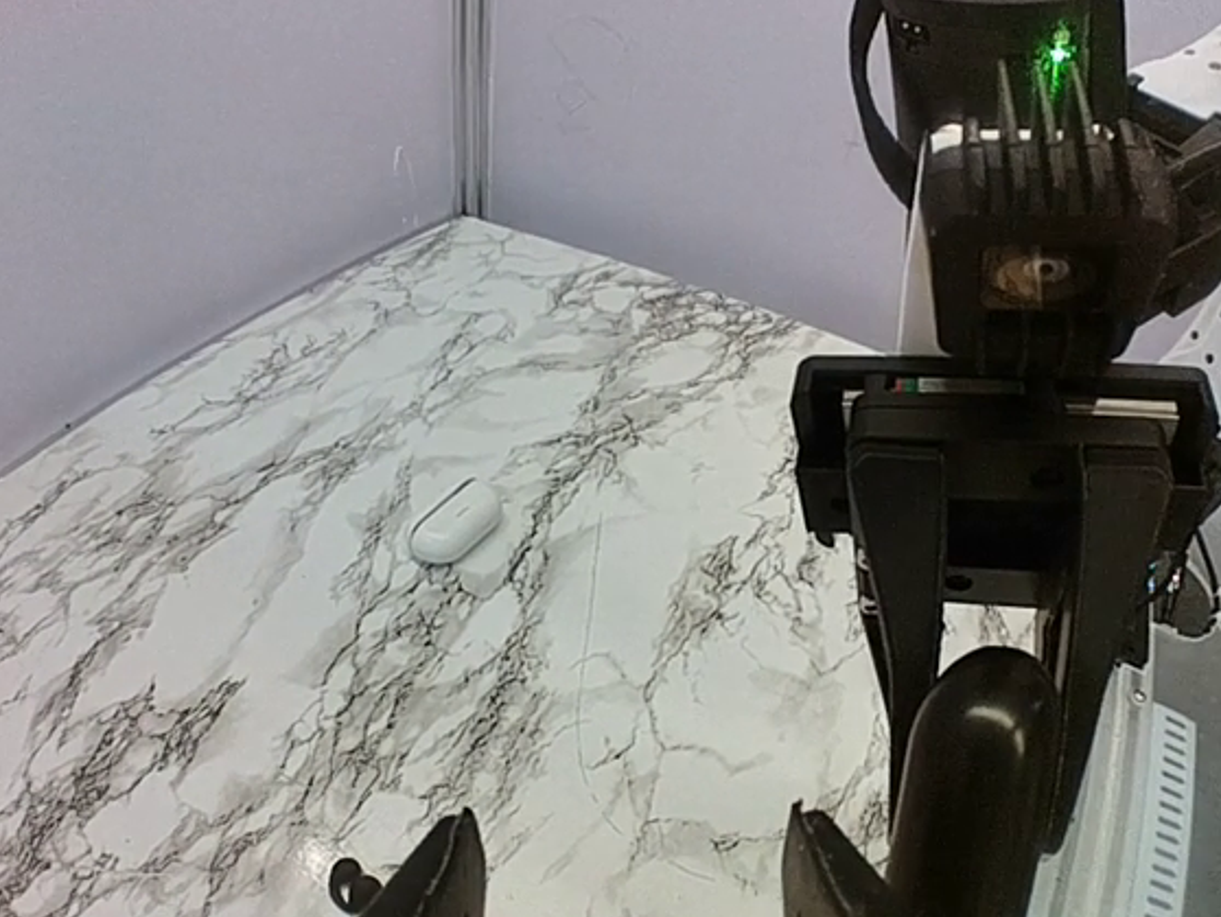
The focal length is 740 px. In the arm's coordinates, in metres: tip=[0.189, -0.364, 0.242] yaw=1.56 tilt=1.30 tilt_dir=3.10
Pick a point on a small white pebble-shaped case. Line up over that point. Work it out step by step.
Small white pebble-shaped case: at (445, 532)
Spot straight below the gripper: below the image
Error right in the image ≈ -0.088 m
Error up in the image ≈ 0.261 m
Image right, in the arm's axes = (cos(yaw), sin(yaw)) = (cos(1.56), sin(1.56)) = (0.011, 1.000)
Image up, in the arm's axes = (-sin(yaw), cos(yaw)) = (-1.000, 0.011)
Move = error right × image right + error up × image up = -0.088 × (0.011, 1.000) + 0.261 × (-1.000, 0.011) = (-0.262, -0.085) m
Goal = tip + move = (0.189, -0.364) + (-0.262, -0.085) = (-0.073, -0.449) m
Length of the move = √((-0.262)² + (-0.085)²) = 0.275 m
Lined up to begin with (within 0.02 m)? 0.275 ≥ 0.02, so no
